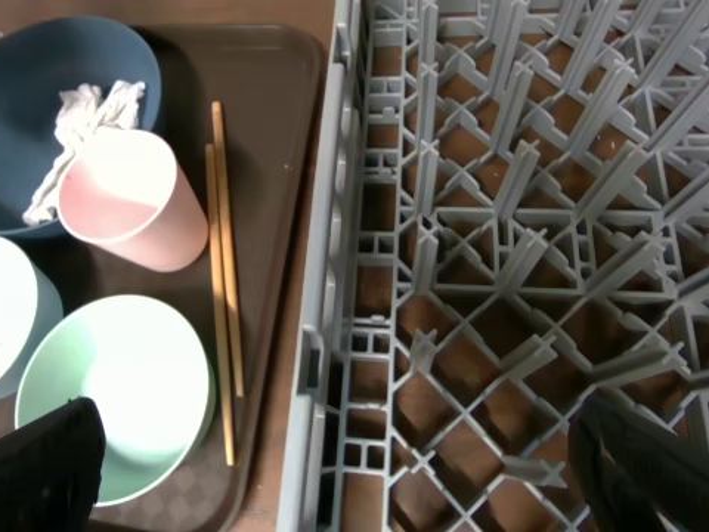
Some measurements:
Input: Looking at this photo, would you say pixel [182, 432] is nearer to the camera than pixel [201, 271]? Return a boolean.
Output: True
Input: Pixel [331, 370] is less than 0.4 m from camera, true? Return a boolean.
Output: True
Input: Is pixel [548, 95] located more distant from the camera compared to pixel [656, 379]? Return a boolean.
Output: True
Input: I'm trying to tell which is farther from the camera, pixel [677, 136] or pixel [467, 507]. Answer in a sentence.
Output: I'd go with pixel [677, 136].
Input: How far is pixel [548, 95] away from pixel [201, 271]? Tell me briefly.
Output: About 0.288 m.
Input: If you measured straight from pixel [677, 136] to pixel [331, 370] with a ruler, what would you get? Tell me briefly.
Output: About 0.270 m, straight-line.
